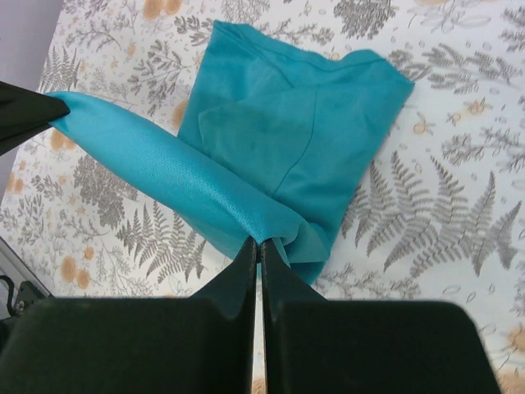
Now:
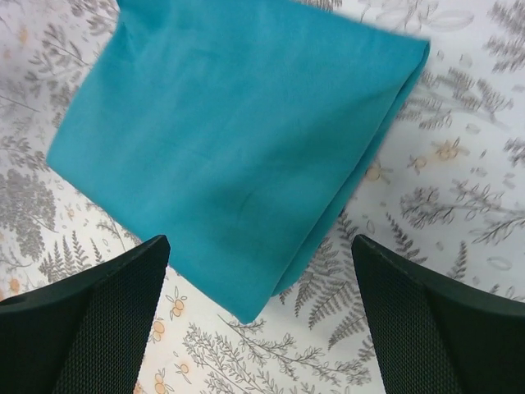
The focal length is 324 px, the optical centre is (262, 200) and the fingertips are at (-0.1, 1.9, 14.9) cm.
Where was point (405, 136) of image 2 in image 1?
[444, 100]
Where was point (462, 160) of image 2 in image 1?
[487, 113]
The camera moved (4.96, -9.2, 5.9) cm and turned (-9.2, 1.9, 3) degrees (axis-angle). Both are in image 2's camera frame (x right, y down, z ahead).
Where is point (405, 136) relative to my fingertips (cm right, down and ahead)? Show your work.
Match in image 1: (444, 100)
Lens distortion: small
Corrected for the turn = (444, 100) rotated by (9.2, -1.9, -3) degrees = (435, 32)
Parallax in y = 32 - 136 = -104 px
Pixels from centre = 32 - 200 = -168 px
Depth = (focal length · move down - pixels from centre · move ahead) / parallax = (324 · (-9.2) - (-168) · 5.9) / (-104) = (-2980.8 - (-991.2)) / (-104) = -1989.6 / (-104) = 19.1 cm
Right of the camera = (x - centre x) · depth / focal length = (405 - 262) · 19.1 / 324 = 8.4 cm
Down from the camera = (y - centre y) · depth / focal length = (136 - 200) · 19.1 / 324 = -3.8 cm
From the fingertips = (right, down, depth) - fingertips = (8.4, -3.8, 19.1) - (-0.1, 1.9, 14.9) = (8.5, -5.7, 4.2) cm
Would closing now pinch that exact spot? no
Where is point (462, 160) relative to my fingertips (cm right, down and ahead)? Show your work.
Match in image 1: (487, 113)
Lens distortion: small
Corrected for the turn = (487, 113) rotated by (9.2, -1.9, -3) degrees = (478, 45)
Parallax in y = 45 - 160 = -115 px
Pixels from centre = 45 - 200 = -155 px
Depth = (focal length · move down - pixels from centre · move ahead) / parallax = (324 · (-9.2) - (-155) · 5.9) / (-115) = (-2980.8 - (-914.5)) / (-115) = -2066.3 / (-115) = 18.0 cm
Right of the camera = (x - centre x) · depth / focal length = (462 - 262) · 18.0 / 324 = 11.1 cm
Down from the camera = (y - centre y) · depth / focal length = (160 - 200) · 18.0 / 324 = -2.2 cm
From the fingertips = (right, down, depth) - fingertips = (11.1, -2.2, 18.0) - (-0.1, 1.9, 14.9) = (11.2, -4.1, 3.1) cm
Would closing now pinch that exact spot? no
